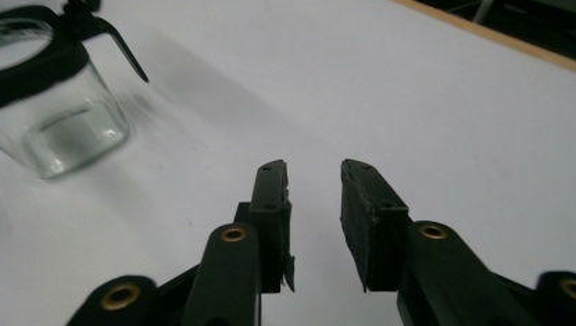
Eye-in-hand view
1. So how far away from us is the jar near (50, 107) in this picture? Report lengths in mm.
Roughly 193mm.
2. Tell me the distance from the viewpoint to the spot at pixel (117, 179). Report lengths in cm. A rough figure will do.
The spot at pixel (117, 179) sits about 22cm away.
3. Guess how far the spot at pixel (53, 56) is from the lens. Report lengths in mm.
Estimated at 165mm.
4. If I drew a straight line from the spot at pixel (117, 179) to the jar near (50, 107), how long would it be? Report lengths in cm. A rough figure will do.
About 6cm.
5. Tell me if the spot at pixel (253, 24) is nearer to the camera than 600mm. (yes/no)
Yes
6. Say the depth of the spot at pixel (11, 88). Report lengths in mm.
It's about 158mm away.
